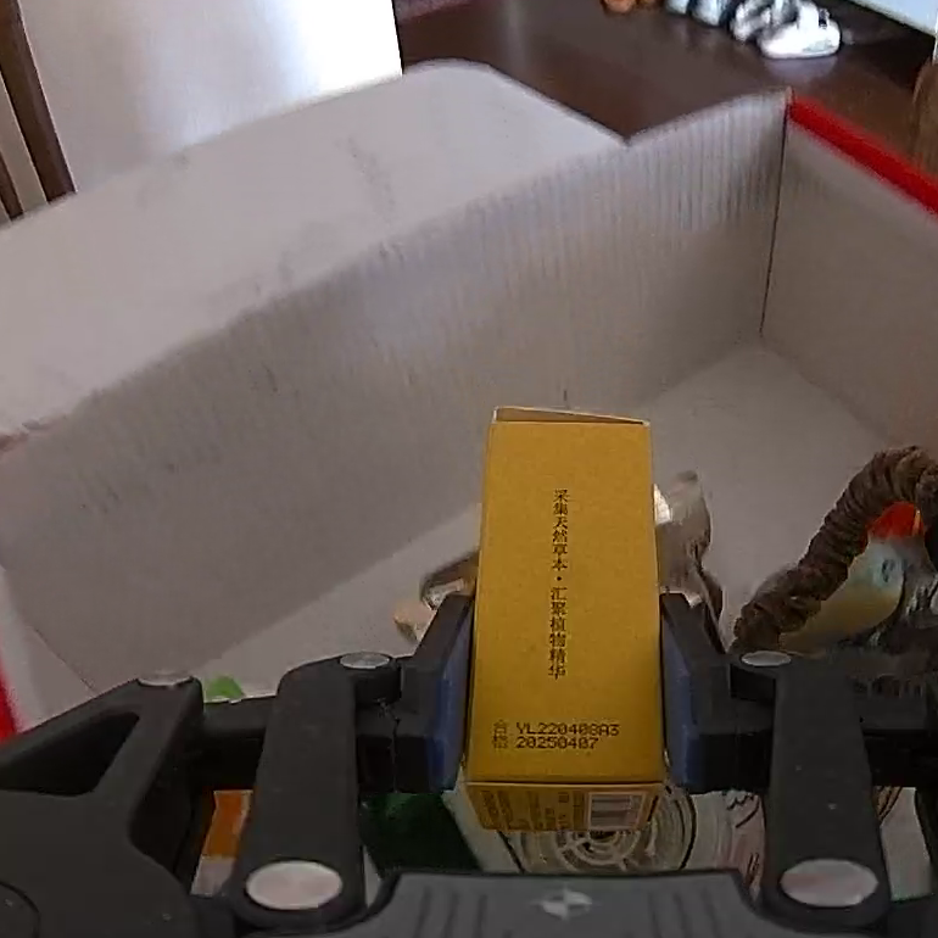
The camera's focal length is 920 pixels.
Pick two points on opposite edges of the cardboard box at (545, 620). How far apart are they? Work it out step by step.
Physical span ≈ 2.8 cm
Edges: (474, 620), (658, 620)
Apparent span = 658 − 474 = 184 px
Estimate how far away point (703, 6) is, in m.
2.247
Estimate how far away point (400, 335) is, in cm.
24.6
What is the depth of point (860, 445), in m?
0.318
